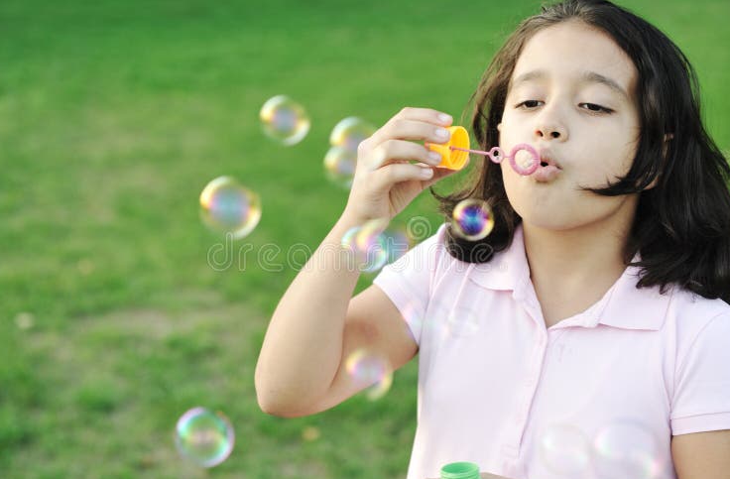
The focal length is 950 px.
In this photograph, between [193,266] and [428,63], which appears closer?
[193,266]

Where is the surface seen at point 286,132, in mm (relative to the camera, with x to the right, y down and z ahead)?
(-226, -307, 2728)

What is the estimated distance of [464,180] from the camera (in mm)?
1979

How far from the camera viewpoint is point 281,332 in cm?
165

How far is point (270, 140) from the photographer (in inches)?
263

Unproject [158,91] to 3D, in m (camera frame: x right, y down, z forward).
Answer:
(-1.76, -1.26, 8.10)

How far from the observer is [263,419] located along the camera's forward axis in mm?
3194

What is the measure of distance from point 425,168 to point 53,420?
2.04 m

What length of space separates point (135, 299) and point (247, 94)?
4.12 metres

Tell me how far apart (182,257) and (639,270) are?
325 centimetres

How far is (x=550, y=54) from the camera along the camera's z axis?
158 centimetres

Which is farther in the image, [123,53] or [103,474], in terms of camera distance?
[123,53]

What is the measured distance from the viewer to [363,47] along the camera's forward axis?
386 inches

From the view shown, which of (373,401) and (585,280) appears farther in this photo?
(373,401)

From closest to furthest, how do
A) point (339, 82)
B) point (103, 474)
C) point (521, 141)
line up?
point (521, 141), point (103, 474), point (339, 82)

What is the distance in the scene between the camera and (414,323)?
178 centimetres

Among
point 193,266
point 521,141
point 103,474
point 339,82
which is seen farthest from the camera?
point 339,82

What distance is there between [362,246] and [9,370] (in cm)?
225

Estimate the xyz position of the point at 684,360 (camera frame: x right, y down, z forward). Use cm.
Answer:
(50, 19, 151)

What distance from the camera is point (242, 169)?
19.7ft

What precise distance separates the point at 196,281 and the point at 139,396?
1.06 meters

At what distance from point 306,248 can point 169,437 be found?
5.46 ft

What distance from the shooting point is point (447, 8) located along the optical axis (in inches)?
475
